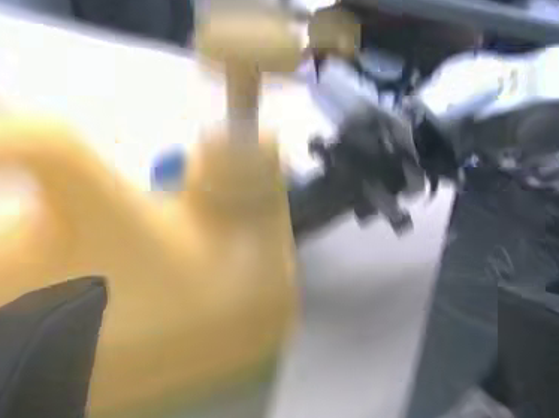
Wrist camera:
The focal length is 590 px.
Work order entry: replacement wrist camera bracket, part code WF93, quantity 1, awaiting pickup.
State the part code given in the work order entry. The part code is WF93.
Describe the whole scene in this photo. A blurry, large yellow object with a narrow post and a wider top fills much of the left side, above a white surface. Behind it are dark grey and black mechanical-looking parts, with a small blue spot to the left of the post. Dark gripper fingers show at the lower left and right edges, and there is black material on the right.
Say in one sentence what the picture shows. It is a blurred close-up from a gripper's camera of a yellow object on a white surface, with dark mechanical-looking parts behind it.
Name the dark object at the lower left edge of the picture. A gripper finger
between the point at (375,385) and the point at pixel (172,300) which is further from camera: The point at (375,385) is deeper.
